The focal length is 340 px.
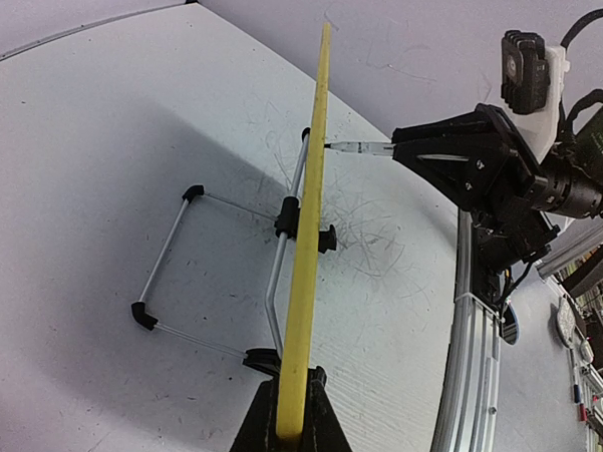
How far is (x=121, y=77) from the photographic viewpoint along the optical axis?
1.243 feet

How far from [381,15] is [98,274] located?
616 millimetres

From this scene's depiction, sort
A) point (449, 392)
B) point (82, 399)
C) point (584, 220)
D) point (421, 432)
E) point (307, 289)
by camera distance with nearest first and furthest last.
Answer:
1. point (307, 289)
2. point (82, 399)
3. point (421, 432)
4. point (449, 392)
5. point (584, 220)

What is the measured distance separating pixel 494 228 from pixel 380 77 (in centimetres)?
48.7

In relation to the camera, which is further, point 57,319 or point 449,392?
point 449,392

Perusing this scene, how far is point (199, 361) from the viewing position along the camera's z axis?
0.256 m

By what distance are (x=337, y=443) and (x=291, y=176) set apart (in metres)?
0.390

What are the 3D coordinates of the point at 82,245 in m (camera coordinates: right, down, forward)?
(-0.187, 0.017, 0.252)

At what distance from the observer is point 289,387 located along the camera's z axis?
2.76 inches

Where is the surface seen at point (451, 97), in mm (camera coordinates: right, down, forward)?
(294, -248, 590)

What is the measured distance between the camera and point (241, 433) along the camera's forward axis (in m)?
0.065

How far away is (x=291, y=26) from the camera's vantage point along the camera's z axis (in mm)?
619

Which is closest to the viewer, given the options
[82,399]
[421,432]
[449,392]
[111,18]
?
[82,399]

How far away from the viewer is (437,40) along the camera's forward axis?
53.4 centimetres

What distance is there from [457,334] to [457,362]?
0.149ft

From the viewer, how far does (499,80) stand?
0.531 meters

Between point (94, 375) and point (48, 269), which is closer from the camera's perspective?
point (94, 375)

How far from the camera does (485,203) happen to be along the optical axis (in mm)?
234

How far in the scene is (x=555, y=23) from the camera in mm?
420

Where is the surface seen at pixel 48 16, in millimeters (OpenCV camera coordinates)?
(-375, -311, 343)

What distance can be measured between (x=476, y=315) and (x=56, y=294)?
1.727 feet

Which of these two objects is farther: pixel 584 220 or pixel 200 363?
pixel 584 220

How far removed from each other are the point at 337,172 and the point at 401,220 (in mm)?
125
